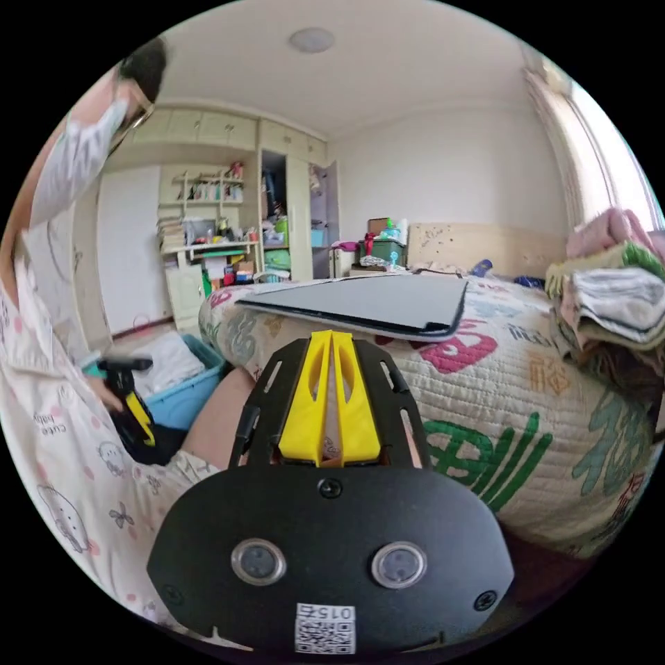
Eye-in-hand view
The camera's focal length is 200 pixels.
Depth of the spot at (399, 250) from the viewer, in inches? Its depth is about 134.7 in.
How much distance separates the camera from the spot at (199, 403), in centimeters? 79.7 cm.
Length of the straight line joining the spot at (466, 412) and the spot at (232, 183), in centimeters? 511.3 cm or so.
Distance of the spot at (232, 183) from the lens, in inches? Roughly 127.2 in.
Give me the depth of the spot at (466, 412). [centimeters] Estimated at 24.3 cm.
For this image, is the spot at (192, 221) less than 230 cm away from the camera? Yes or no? No
